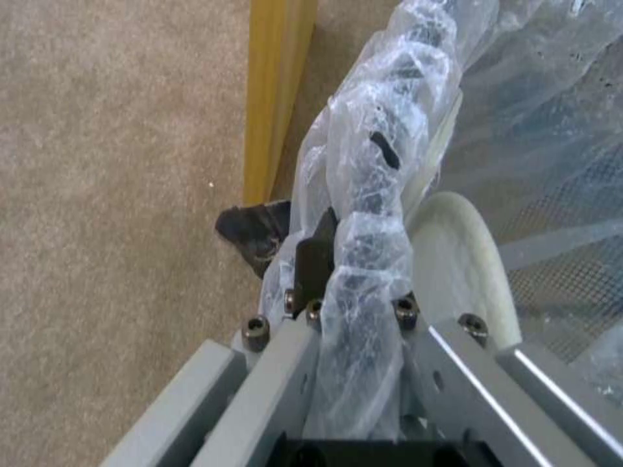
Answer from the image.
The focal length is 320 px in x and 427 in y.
Q: How far from the camera would you say the surface at <154, 182> is (centimeters)?
A: Approximately 40.5 cm
Q: Tell me the distance between the camera and the surface at <424, 75>. (Unit: centimeters)
A: Approximately 13.2 cm
Q: From where the camera sits, does the surface at <19, 108> lie nearer than the surface at <78, 298>? Answer yes or no.
A: No
Q: Looking at this photo, what's the depth of the surface at <60, 152> (centimeters)?
A: Approximately 39.3 cm
